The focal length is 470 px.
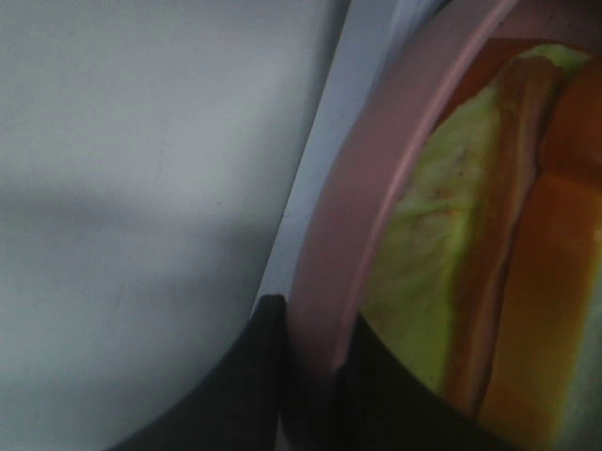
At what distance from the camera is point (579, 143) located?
0.364 ft

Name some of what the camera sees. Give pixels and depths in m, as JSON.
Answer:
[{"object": "pink plate", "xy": [362, 215], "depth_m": 0.085}, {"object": "sandwich", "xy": [481, 254], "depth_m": 0.121}]

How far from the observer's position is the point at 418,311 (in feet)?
0.406

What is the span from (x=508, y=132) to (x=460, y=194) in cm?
1.9

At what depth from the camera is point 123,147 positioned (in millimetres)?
166

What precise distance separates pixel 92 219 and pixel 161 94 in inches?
1.98

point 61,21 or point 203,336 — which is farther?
point 203,336

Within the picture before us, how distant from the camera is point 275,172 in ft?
0.653

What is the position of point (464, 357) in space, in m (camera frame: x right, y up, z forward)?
(0.044, -0.040, 0.127)

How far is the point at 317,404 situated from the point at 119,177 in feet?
0.371

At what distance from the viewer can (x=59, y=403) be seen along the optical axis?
6.81 inches

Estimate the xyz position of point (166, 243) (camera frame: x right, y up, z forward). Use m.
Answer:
(-0.052, -0.014, 0.181)

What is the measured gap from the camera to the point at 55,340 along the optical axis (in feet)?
0.550

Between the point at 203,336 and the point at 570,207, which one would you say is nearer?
the point at 570,207

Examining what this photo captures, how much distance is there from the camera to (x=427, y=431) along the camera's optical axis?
0.208 ft

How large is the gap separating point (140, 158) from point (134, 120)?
0.013m

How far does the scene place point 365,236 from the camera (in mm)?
83

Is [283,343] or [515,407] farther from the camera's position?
[515,407]
